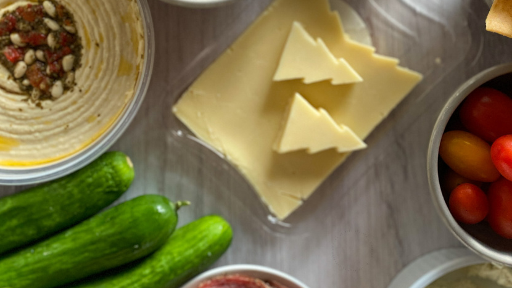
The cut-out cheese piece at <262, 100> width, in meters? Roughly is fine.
In reality, the cut-out cheese piece at <262, 100> is 0.08 m wide.
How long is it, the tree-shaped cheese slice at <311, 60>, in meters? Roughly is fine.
In the real world, the longest dimension of the tree-shaped cheese slice at <311, 60> is about 0.04 m.
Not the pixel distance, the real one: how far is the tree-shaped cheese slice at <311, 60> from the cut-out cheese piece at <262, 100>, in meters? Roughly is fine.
As the crow flies, the tree-shaped cheese slice at <311, 60> to the cut-out cheese piece at <262, 100> is 0.03 m.
